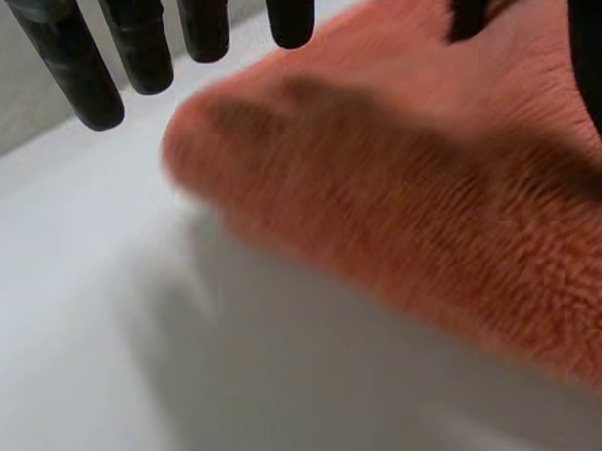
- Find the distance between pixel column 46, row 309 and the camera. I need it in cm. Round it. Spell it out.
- twenty-six centimetres
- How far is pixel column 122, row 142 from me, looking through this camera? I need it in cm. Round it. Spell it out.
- forty-one centimetres
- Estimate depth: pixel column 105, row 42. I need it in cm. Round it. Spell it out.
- fifty-seven centimetres
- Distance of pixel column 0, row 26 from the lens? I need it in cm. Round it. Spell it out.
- fifty-two centimetres
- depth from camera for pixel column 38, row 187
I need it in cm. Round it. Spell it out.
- thirty-nine centimetres
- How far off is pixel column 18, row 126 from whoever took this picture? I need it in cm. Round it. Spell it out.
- fifty-five centimetres
